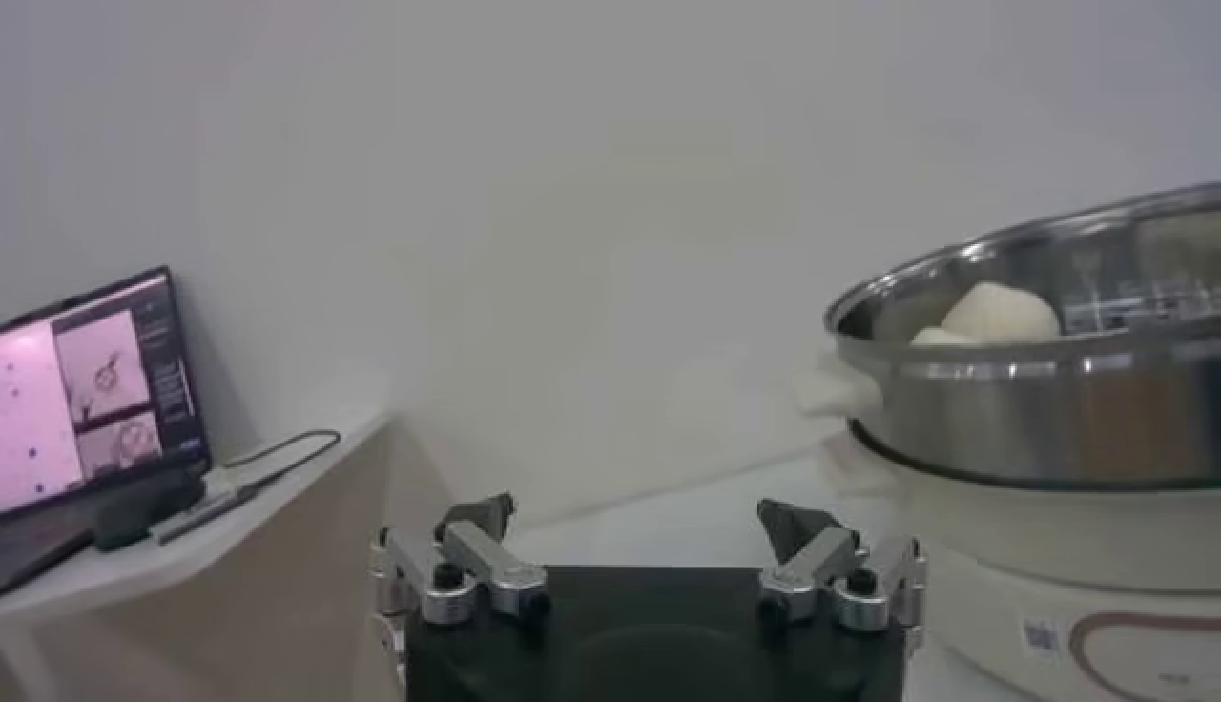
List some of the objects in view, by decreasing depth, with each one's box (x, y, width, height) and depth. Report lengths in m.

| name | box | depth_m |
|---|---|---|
| laptop | [0, 267, 210, 326] | 0.780 |
| white electric cooker | [815, 431, 406, 271] | 0.322 |
| stainless steel steamer pot | [799, 183, 422, 307] | 0.266 |

